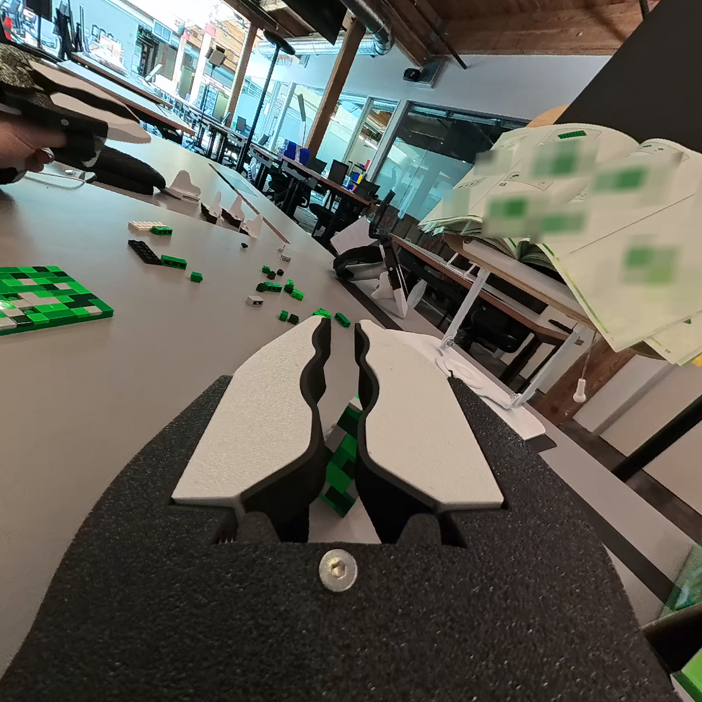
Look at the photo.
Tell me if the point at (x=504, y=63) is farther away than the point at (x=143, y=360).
yes
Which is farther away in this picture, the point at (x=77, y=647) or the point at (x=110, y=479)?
The farther one is the point at (x=110, y=479).
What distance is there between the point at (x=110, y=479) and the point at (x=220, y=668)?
approx 14.2 cm
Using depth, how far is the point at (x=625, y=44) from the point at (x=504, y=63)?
It's about 507.7 cm.
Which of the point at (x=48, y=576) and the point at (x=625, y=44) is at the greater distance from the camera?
The point at (x=625, y=44) is the more distant one.
